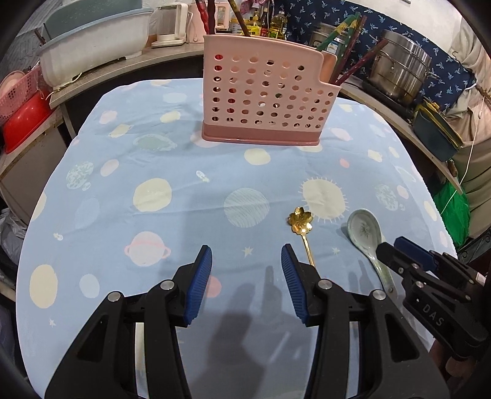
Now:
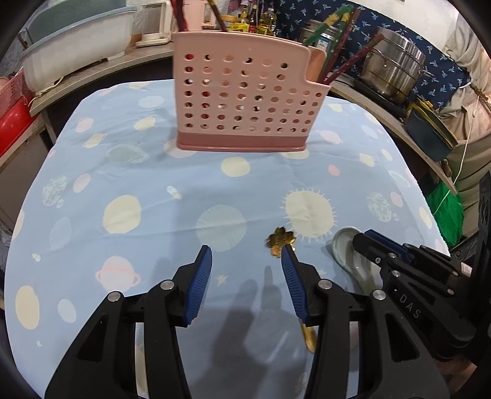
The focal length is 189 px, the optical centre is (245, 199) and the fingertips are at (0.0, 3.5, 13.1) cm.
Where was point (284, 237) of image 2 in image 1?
[303, 217]
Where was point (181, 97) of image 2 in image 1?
[209, 93]
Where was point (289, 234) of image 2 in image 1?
[307, 214]
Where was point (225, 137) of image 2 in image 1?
[247, 130]
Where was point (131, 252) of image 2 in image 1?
[162, 227]
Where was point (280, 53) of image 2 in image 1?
[298, 57]
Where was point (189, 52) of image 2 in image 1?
[218, 53]
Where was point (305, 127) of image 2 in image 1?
[319, 123]
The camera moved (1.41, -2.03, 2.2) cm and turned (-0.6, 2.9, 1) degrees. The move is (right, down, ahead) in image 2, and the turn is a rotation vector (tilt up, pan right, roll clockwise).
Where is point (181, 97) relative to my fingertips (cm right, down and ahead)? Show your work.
In image 1: (209, 93)
Lens distortion: too large to triangulate
Depth ~ 17.6 cm
Right of the camera ~ -7.0 cm
Down from the camera ~ -11.1 cm
From the fingertips = (right, down, depth) - fingertips = (-7.0, -11.1, 17.6) - (0.0, 3.5, 13.1) = (-7.0, -14.6, 4.5) cm
Would closing now pinch that exact spot? no
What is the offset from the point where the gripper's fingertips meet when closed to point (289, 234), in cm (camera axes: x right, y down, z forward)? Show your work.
In image 1: (307, 214)
Lens distortion: small
Without the rotation = (307, 214) rotated by (0.6, -2.9, -1) degrees = (297, 211)
Disparity in y = 211 - 234 = -23 px
Pixels from centre = 211 - 199 = 12 px
Depth = (focal length * move down - pixels from centre * move ahead) / disparity = (189 * (-2.03) - 12 * 2.2) / (-23) = (-383.67 - 26.4) / (-23) = -410.07 / (-23) = 17.8 cm
Right of the camera = (x - centre x) * depth / focal length = (289 - 245) * 17.8 / 189 = 4.1 cm
Down from the camera = (y - centre y) * depth / focal length = (234 - 199) * 17.8 / 189 = 3.3 cm
From the fingertips = (right, down, depth) - fingertips = (4.1, 3.3, 17.8) - (0.0, 3.5, 13.1) = (4.1, -0.2, 4.7) cm
Would closing now pinch that exact spot? no
